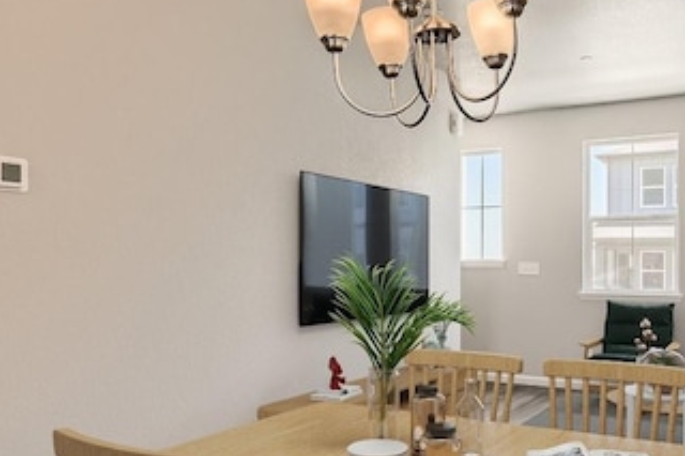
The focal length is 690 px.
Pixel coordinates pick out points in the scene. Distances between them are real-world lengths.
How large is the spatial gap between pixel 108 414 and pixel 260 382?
89cm

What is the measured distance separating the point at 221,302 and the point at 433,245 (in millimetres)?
2198

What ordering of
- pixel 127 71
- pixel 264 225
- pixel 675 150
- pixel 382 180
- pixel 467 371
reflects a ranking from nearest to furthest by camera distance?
pixel 467 371 < pixel 127 71 < pixel 264 225 < pixel 382 180 < pixel 675 150

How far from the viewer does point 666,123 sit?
5.82 meters

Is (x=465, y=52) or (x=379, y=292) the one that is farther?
(x=465, y=52)

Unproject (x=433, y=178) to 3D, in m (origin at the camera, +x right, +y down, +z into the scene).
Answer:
(0.70, -0.37, 5.17)

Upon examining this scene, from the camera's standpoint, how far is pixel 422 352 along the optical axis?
8.35 feet

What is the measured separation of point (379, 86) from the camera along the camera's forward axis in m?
4.68

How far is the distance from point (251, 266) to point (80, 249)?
96cm

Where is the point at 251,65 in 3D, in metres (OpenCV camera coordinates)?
(-0.44, -0.82, 3.61)

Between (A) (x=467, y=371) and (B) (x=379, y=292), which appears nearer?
(B) (x=379, y=292)

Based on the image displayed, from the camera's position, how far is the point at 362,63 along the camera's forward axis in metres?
4.52

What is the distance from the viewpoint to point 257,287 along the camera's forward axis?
3.61 meters

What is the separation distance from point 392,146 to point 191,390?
2.21 meters

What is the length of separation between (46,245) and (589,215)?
4947 millimetres

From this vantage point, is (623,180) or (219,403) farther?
(623,180)

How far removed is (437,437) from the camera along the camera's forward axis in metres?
1.64

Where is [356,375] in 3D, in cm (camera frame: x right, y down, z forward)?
(10, 92, 428)

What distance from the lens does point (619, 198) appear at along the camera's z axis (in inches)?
241

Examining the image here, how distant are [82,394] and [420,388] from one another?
1566 millimetres

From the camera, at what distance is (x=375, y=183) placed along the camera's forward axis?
4522 mm

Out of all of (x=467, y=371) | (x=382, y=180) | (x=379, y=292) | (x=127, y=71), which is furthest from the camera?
(x=382, y=180)

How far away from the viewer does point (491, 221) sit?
6.86m
